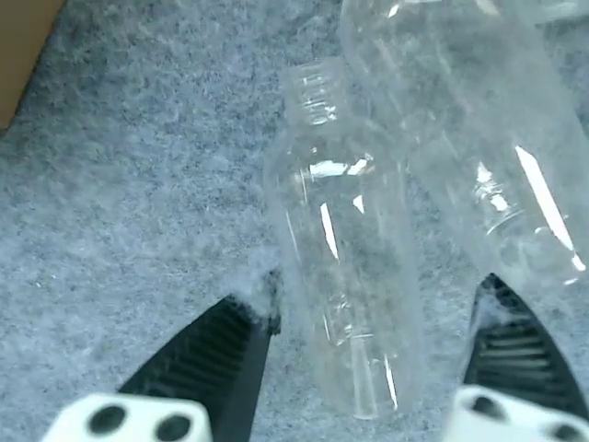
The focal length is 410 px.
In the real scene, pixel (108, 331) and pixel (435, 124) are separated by 15.3 centimetres, point to point.
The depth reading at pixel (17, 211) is 15.6 centimetres.
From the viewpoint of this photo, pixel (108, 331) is 17.8 centimetres away.
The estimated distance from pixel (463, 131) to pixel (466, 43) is 2.6 centimetres.
